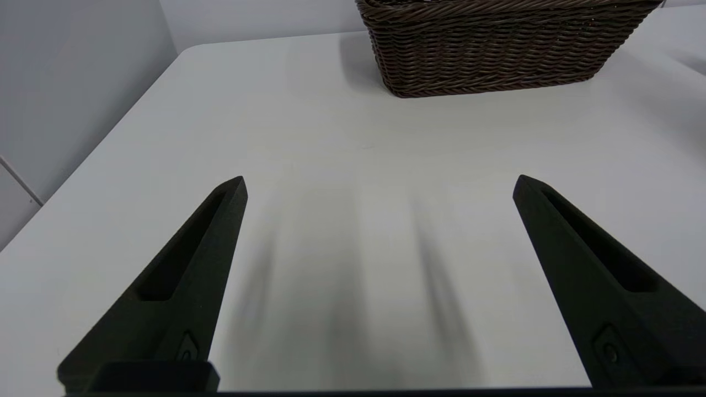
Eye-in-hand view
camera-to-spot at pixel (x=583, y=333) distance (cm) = 8.5
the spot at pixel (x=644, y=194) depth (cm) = 26.0
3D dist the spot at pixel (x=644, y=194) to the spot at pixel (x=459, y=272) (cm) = 16.1
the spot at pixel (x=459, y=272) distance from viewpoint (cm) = 22.1
